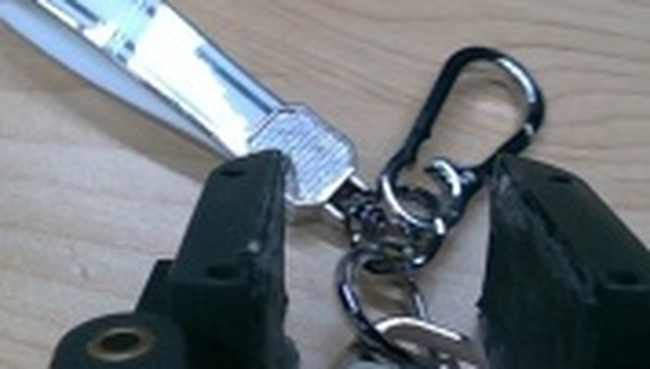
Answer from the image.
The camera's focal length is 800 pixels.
Is the spot at (549, 34) less than 10 centimeters from the camera? (Y/N)

N

So is the spot at (502, 140) further from the camera than 10 centimeters, would you say? (Y/N)

Y

So is the spot at (366, 279) further from the camera than 8 centimeters, would you say? (Y/N)

Y

how far away is the spot at (600, 221) from the camera in this shot
Use cm. No need to be exact. Just the number.

8

Can you see whether the spot at (436, 319) or the spot at (23, 133) is farther from the camera?

spot at (23, 133)

